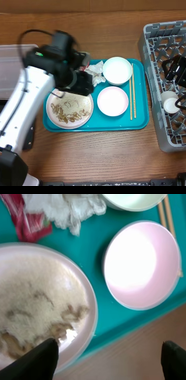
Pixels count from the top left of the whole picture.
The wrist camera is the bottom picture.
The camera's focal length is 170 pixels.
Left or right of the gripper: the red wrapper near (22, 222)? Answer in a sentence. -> To line up with the red wrapper near (22, 222), the gripper must shift left.
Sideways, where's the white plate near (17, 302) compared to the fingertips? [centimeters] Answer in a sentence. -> I need to move sideways to line up with the white plate near (17, 302), and the move is 12.1 centimeters left.
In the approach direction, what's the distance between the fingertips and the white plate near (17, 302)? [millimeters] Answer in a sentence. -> Along where the gripper points, the separation between its tips and the white plate near (17, 302) is 116 millimeters.
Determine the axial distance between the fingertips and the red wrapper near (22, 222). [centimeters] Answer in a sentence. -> Measured along the approach axis, the fingertips are short of the red wrapper near (22, 222) by 13.4 centimeters.
